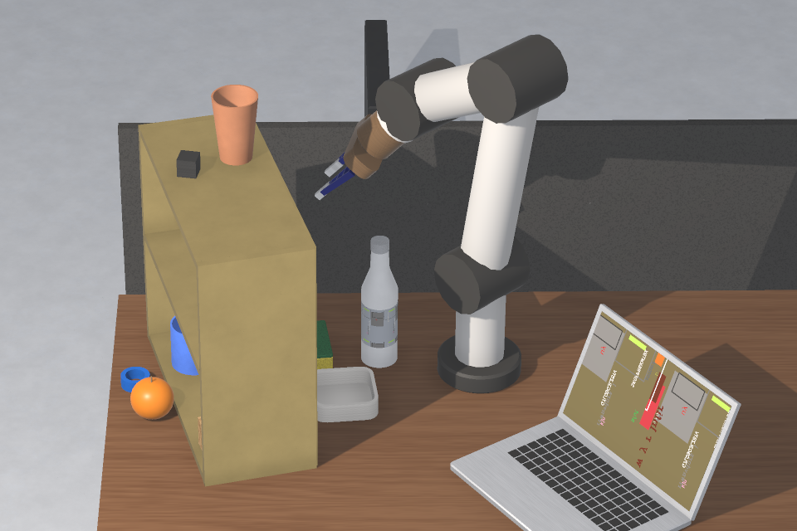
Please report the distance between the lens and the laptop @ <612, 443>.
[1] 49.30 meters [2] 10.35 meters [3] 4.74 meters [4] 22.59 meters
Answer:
[3]
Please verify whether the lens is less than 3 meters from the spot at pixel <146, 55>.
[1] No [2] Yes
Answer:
[1]
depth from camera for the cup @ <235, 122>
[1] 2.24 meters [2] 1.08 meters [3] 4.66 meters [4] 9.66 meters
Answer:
[3]
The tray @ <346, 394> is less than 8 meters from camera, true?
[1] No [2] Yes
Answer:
[2]
